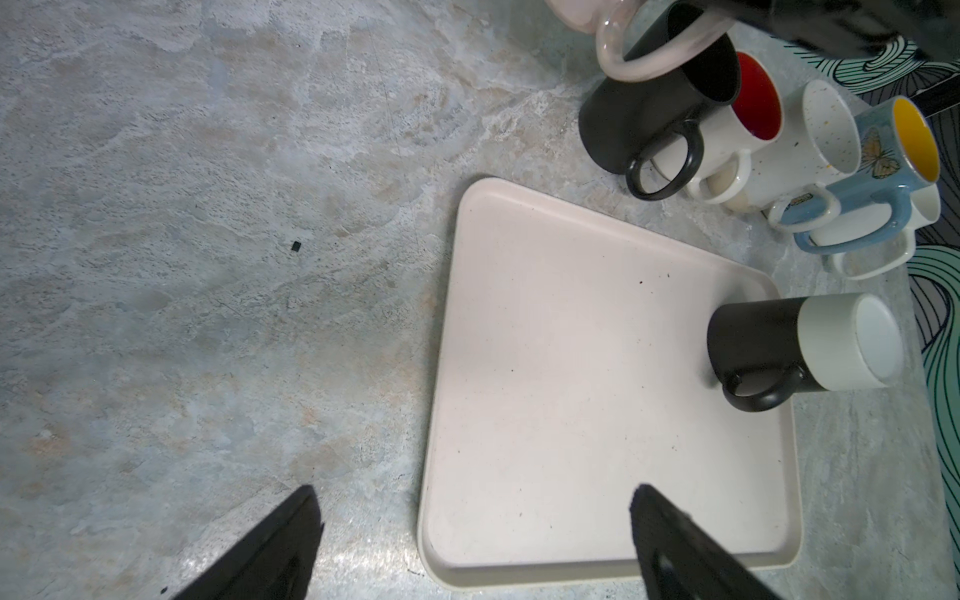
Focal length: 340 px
**If you push the mug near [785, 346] sideways from its right side, as seen from the camera, does it move toward the gripper or away from the gripper? Answer in JSON.**
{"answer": "toward the gripper"}

**To centre the mug in the photo, should the mug be slid right or left, as seen from the camera? Answer in JSON.**
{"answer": "left"}

**If a pan meant to centre the handle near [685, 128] went the right way but far too far, which edge of the view would the handle drift toward, left or right? Answer in JSON.**
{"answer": "left"}

**Does the handle appear somewhere other than right of the photo's centre? Answer in JSON.**
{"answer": "no"}

